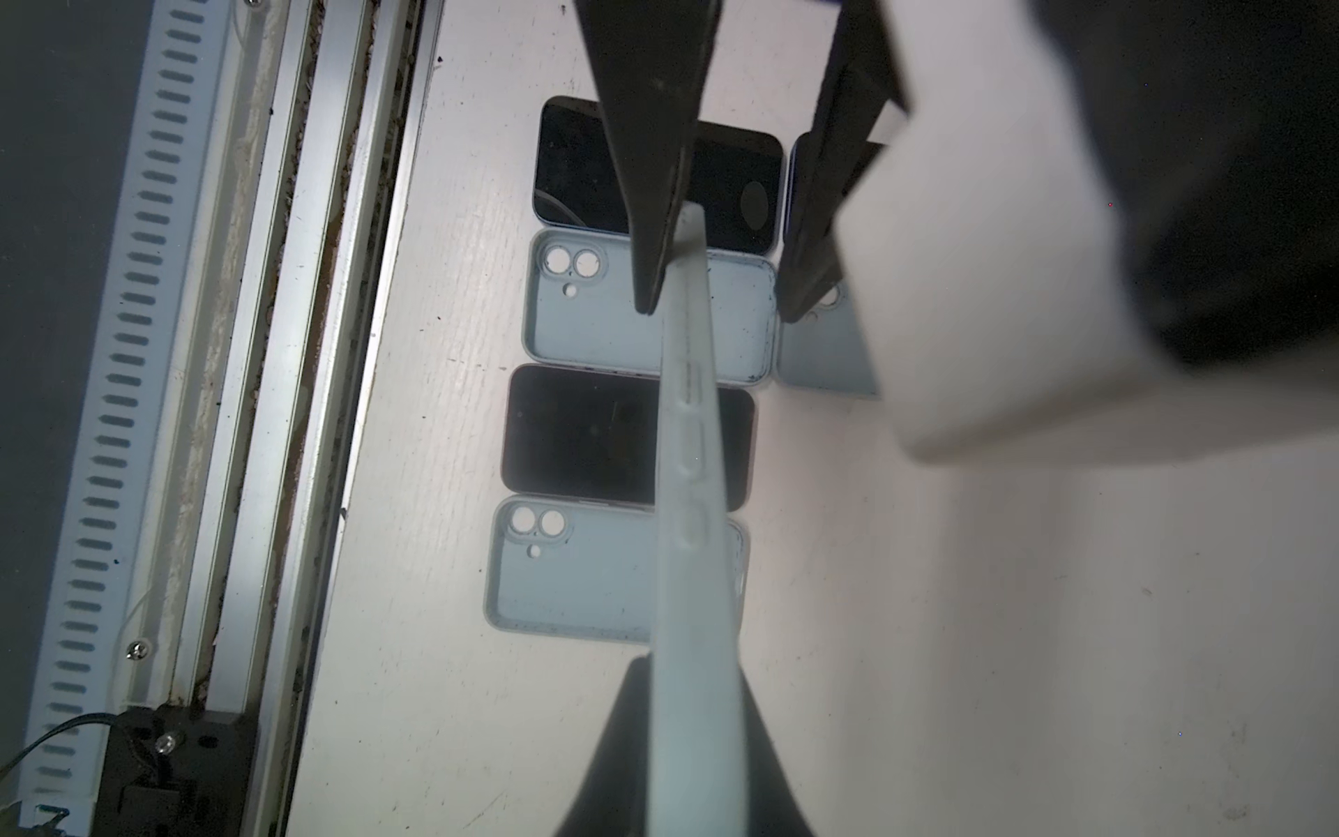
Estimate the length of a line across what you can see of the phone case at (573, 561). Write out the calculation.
Real size: about 7.5 cm
Opposite edges: (566, 636), (580, 503)
Size in the image = sqrt((580 - 566)^2 + (636 - 503)^2) = 134 px
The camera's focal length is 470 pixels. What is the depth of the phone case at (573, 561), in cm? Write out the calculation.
Depth = focal length * real size / size in the image = 470 * 7.5 / 134 = 26.3 cm
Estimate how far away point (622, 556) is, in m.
0.285
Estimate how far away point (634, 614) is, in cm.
28.6
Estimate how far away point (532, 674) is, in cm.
28.3
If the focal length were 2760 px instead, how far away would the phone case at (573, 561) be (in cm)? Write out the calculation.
Depth = focal length * real size / size in the image = 2760 * 7.5 / 134 = 154.5 cm
